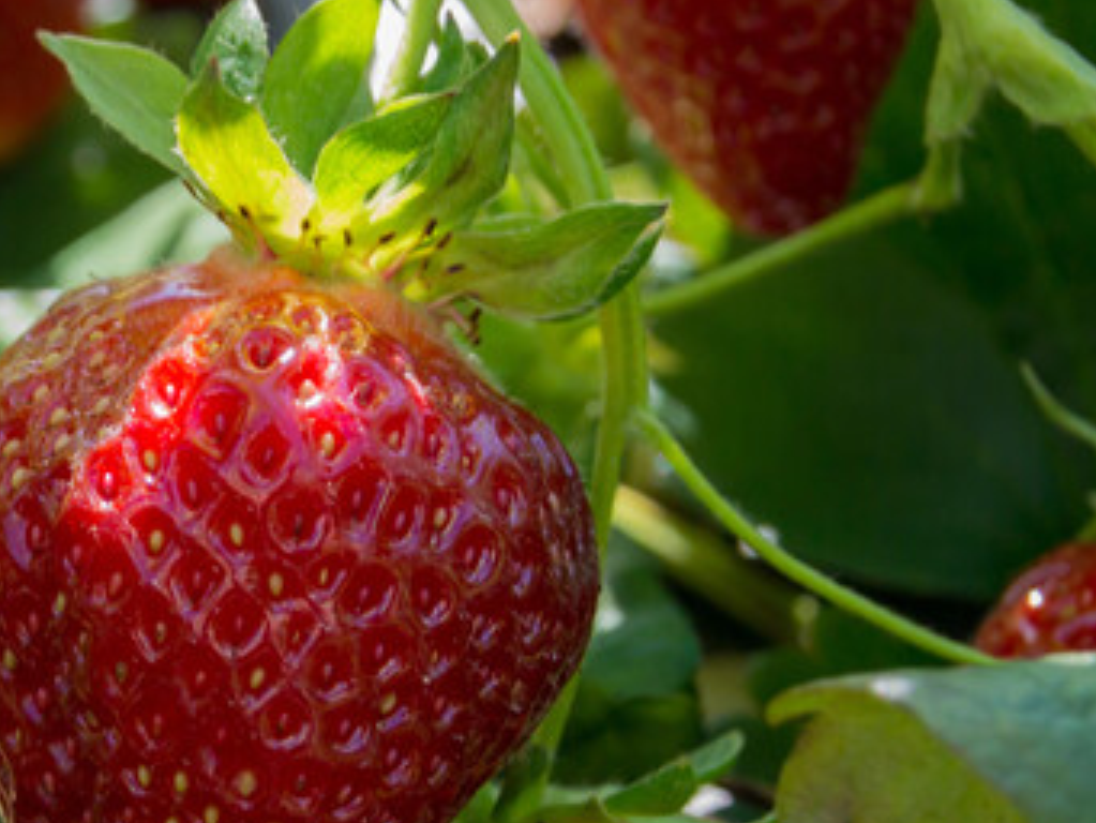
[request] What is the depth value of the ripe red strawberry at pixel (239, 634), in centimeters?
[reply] 17.7 centimeters
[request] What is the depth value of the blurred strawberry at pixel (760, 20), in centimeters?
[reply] 23.5 centimeters
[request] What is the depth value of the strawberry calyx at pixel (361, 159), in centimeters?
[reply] 17.9 centimeters
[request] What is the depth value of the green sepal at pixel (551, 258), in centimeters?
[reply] 18.1 centimeters
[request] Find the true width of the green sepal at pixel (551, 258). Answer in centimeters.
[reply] 0.5 centimeters
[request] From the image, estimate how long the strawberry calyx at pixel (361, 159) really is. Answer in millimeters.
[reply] 34 millimeters
